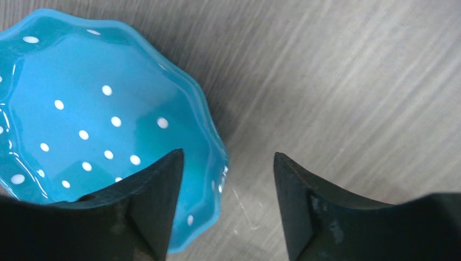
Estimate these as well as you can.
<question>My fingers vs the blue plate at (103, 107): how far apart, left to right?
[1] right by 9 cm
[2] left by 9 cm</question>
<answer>[2] left by 9 cm</answer>
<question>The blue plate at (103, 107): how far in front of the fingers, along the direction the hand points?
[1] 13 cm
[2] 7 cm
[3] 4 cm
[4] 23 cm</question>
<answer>[3] 4 cm</answer>
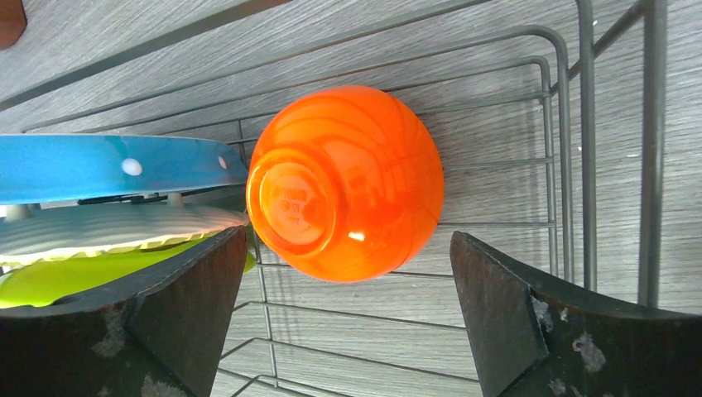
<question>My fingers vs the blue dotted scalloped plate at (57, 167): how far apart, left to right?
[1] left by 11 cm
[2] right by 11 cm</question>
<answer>[1] left by 11 cm</answer>
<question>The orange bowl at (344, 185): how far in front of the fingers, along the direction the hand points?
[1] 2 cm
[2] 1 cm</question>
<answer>[1] 2 cm</answer>
